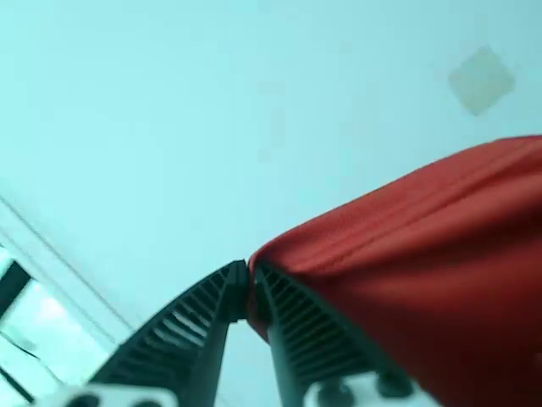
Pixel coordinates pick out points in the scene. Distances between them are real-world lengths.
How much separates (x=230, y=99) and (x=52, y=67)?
22.1cm

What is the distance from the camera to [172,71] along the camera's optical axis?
45.6 centimetres

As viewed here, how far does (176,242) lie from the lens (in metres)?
0.481

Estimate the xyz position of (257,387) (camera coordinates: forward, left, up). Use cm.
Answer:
(49.0, 1.4, -23.3)

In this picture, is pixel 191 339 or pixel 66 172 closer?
pixel 191 339

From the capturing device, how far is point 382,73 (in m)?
0.437

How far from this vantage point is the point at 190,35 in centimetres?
44.9

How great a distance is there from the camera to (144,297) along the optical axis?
0.494 meters

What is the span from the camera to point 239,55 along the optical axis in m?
0.448

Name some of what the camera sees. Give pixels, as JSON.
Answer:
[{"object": "red shirt", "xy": [423, 255]}]

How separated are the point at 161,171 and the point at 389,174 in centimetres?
27.6

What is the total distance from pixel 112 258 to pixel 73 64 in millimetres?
242

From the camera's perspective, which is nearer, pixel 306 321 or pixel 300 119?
pixel 306 321

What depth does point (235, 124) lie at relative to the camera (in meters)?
0.458

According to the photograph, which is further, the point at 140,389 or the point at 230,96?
the point at 230,96

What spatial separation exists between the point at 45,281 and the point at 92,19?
329mm

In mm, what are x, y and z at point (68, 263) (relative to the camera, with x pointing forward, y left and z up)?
(497, 260, -76)

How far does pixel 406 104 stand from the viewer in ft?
1.441
